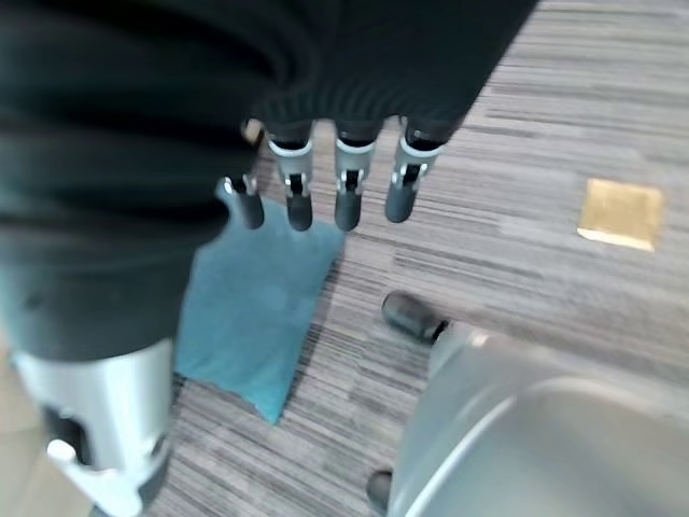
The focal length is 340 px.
Prompt: Based on this photo, what's the distance between the spot at pixel (552, 254) and the spot at pixel (370, 222), in cm? Number only.
Response: 29.7

Prompt: how far the spot at pixel (95, 477) from the spot at pixel (281, 124)
Give it in cm. Number only.
Response: 10.3

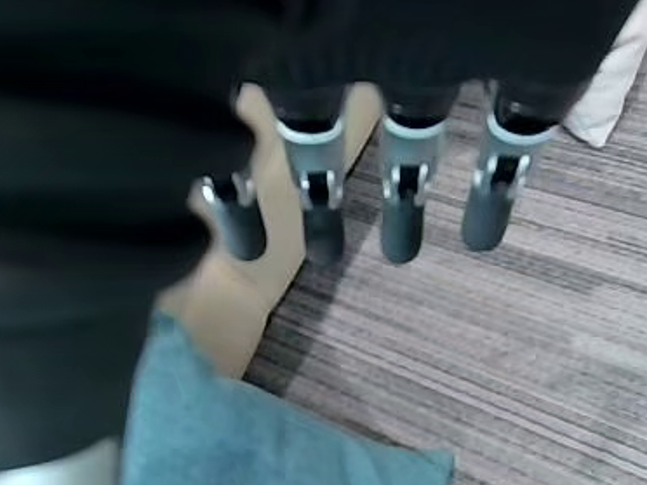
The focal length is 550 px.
Prompt: Based on this photo, what's the distance between the spot at pixel (526, 437) and the spot at pixel (277, 386), in cm? Number only.
Response: 27.4

Prompt: how far the spot at pixel (294, 419) from the spot at pixel (616, 404)
Give it in cm. Number only.
Response: 33.1

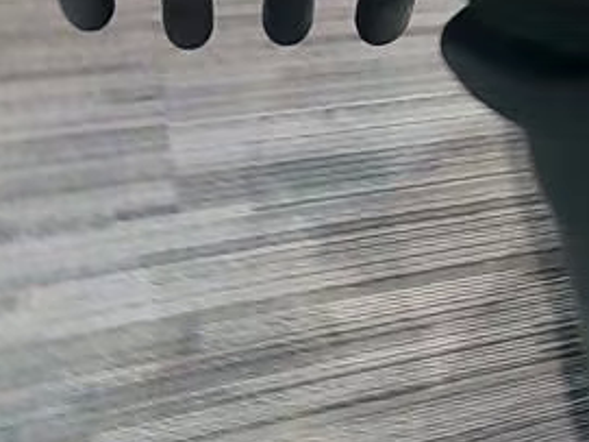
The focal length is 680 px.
Prompt: Based on this photo, what's the distance between the spot at pixel (466, 262) and the spot at pixel (138, 369), in cm? Number only.
Response: 27.6

Prompt: how far the spot at pixel (509, 284) from the spot at pixel (414, 412)
Give it in cm. Number only.
Response: 13.3

